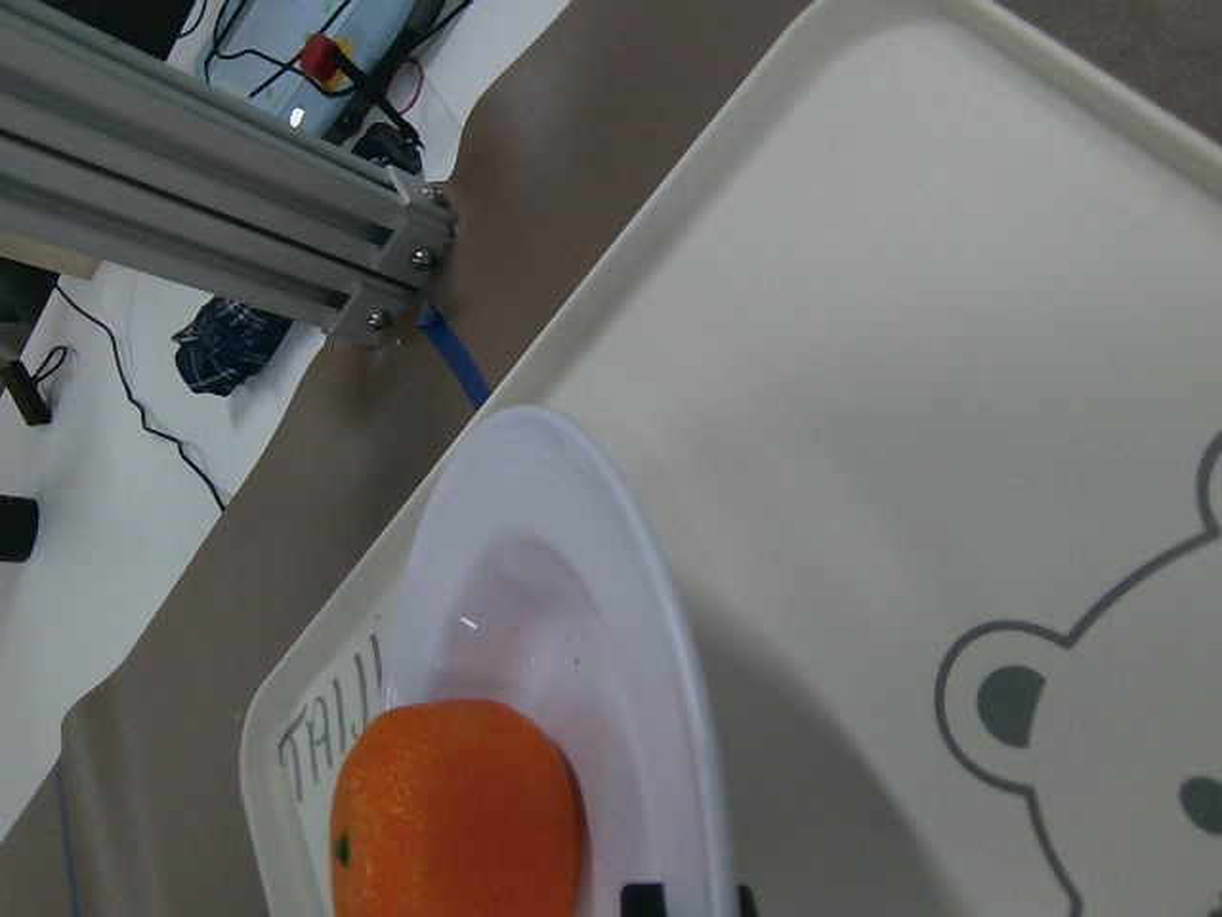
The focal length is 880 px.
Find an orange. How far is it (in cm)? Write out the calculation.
Pixel: (455, 807)
Opposite edges: (333, 808), (579, 808)
Size in pixels = 579 - 333 = 246 px
Real size ≈ 5.8 cm
Depth = focal length × real size / size in pixels = 880 × 5.8 / 246 = 20.7 cm
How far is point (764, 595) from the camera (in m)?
0.224
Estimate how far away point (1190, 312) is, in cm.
17.2
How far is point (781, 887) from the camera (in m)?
0.210
